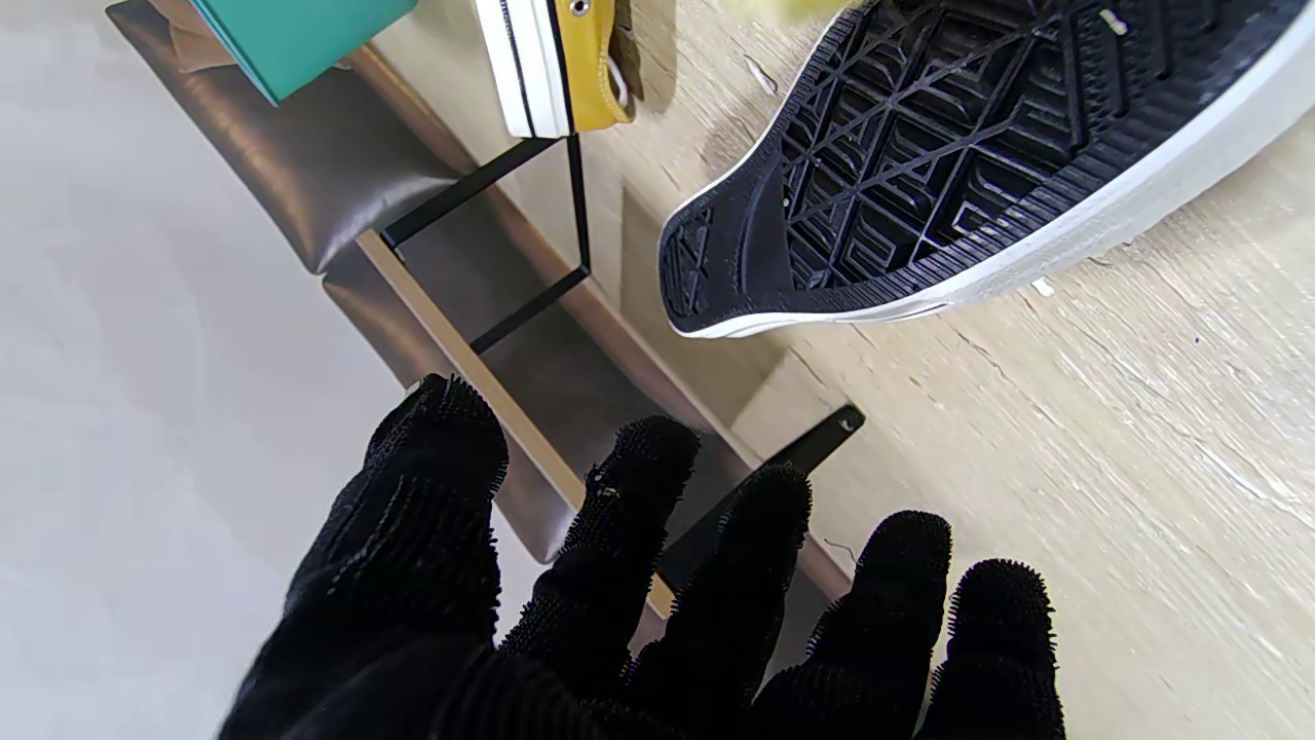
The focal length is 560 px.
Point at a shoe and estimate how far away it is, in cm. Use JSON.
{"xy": [563, 96], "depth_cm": 26.0}
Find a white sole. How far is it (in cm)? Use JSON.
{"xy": [518, 32], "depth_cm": 23.5}
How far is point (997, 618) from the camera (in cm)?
10.0
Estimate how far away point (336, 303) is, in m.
0.545
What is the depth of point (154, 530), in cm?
46.9
